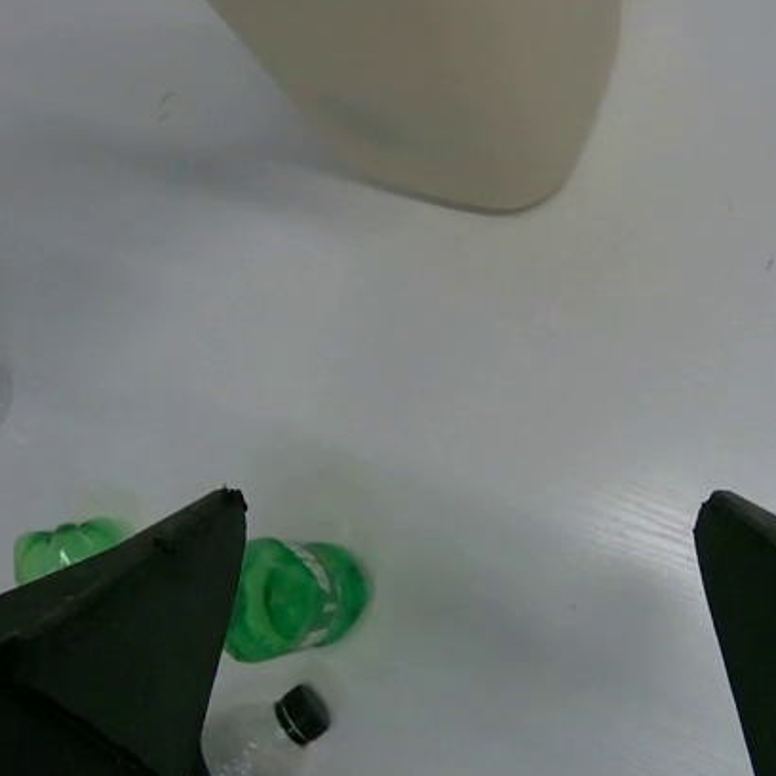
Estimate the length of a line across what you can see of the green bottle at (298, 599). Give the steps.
True size ≈ 5.5 cm
Edges: (295, 650), (303, 545)
Size in the image = √((303 − 295)² + (650 − 545)²) = 105 px
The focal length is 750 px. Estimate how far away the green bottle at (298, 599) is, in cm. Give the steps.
Depth = focal length × true size / size in the image = 750 × 5.5 / 105 = 39.3 cm
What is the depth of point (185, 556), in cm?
11.8
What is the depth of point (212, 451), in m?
0.514
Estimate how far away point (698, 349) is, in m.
0.467
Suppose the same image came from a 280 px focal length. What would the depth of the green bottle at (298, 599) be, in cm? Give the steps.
Depth = focal length × true size / size in the image = 280 × 5.5 / 105 = 14.7 cm
